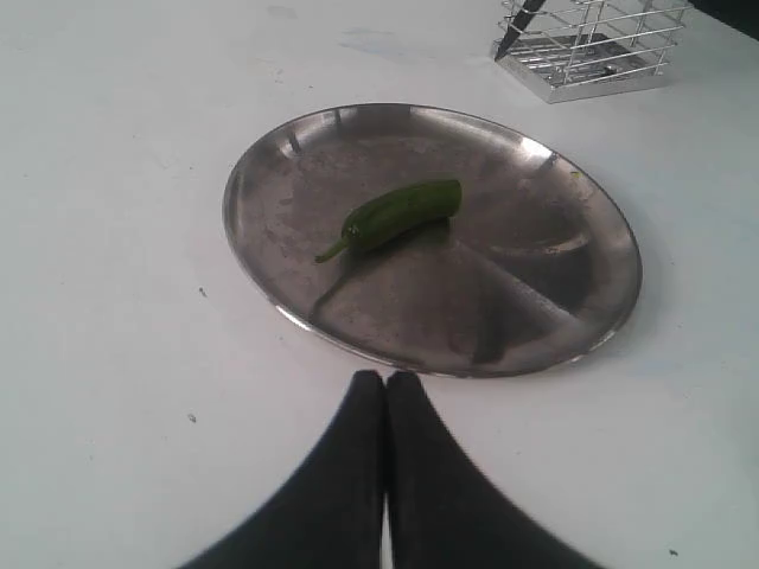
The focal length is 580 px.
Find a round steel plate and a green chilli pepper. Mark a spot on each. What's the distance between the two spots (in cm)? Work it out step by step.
Round steel plate: pixel (544, 296), depth ≈ 33.3 cm
Green chilli pepper: pixel (395, 213), depth ≈ 34.0 cm
Difference across the image ≈ 9.7 cm
Depth difference = 34.0 - 33.3 = 0.7 cm
Distance = √(difference across the image² + depth difference²) = √(9.7² + 0.7²) = 9.7 cm
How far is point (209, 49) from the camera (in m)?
0.521
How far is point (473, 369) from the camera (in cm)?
28.2
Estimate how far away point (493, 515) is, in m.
0.070
